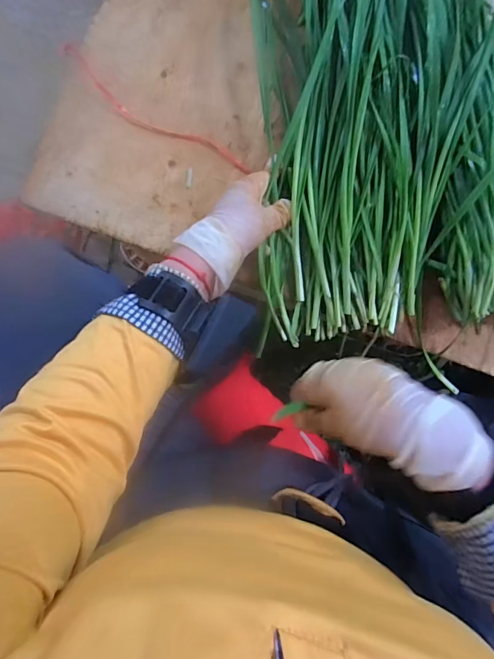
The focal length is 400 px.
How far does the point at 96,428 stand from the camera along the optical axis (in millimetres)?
273

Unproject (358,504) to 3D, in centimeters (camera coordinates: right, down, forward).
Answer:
(9.4, 14.4, 33.6)

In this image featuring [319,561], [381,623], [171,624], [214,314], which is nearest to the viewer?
[171,624]

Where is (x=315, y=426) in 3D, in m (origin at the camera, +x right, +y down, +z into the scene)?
(0.059, 0.081, 0.341)

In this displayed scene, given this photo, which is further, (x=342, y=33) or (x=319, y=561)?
(x=342, y=33)

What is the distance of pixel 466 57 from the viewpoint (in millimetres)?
396

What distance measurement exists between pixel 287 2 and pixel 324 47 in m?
0.103

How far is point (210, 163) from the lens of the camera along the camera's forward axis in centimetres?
43.8

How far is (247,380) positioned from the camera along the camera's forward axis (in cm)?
53.6

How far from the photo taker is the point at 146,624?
0.163 m

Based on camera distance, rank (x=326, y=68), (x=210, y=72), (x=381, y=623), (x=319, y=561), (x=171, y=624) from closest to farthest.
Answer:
(x=171, y=624) < (x=381, y=623) < (x=319, y=561) < (x=326, y=68) < (x=210, y=72)

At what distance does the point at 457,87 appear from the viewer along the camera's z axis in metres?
0.393

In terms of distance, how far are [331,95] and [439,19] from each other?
0.470 ft

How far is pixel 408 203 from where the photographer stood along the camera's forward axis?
398mm

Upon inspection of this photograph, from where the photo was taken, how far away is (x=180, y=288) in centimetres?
31.6

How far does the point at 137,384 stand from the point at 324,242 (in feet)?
0.779

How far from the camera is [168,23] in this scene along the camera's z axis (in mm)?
439

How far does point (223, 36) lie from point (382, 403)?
1.427 ft

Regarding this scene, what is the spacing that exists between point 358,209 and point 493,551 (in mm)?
307

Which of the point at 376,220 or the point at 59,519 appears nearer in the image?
the point at 59,519

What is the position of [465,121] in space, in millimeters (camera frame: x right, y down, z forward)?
(225, -215, 387)

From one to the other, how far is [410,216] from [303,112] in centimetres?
15.4

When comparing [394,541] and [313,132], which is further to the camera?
[313,132]
